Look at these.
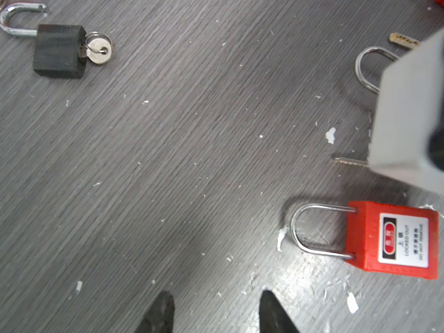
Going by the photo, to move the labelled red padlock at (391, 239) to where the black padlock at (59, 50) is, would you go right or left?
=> left
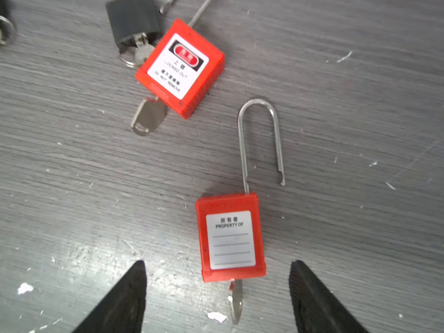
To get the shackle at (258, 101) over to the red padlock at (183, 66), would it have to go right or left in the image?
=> left
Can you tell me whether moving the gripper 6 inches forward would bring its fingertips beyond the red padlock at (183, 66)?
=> Yep.
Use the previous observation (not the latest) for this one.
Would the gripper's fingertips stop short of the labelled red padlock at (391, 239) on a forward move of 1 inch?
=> Yep.
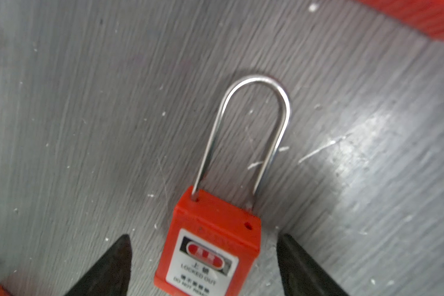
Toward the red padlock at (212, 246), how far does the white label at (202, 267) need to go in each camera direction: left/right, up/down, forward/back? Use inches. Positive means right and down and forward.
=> 0.2, -0.4, -0.1
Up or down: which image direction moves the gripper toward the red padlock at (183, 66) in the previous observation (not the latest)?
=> up
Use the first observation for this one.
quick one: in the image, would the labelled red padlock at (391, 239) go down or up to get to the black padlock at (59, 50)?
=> up
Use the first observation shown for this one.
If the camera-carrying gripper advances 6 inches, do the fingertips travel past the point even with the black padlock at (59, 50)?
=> Yep.
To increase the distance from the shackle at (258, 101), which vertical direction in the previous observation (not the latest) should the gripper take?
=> down
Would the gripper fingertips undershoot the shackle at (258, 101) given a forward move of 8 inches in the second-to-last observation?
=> Nope.
